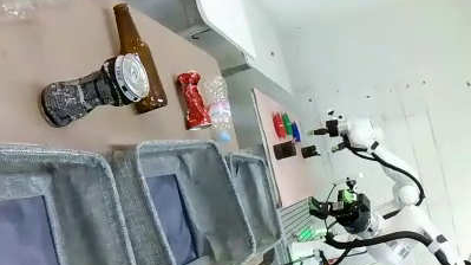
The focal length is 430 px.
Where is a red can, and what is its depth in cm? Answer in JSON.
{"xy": [190, 98], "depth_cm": 88.6}
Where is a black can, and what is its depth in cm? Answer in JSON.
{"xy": [90, 94], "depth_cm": 47.6}
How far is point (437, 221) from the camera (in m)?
3.278
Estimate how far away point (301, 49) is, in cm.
366.4
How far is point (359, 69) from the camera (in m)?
3.495
